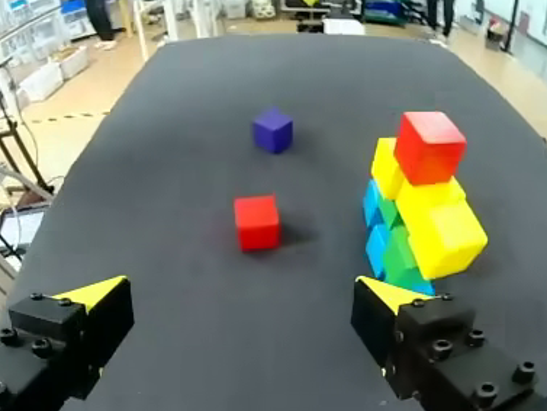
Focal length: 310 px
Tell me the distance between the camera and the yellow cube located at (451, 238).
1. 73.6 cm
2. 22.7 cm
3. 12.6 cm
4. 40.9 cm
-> 3.
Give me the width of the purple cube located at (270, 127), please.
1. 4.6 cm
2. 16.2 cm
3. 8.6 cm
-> 1.
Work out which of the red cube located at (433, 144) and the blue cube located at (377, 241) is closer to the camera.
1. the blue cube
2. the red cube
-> 2.
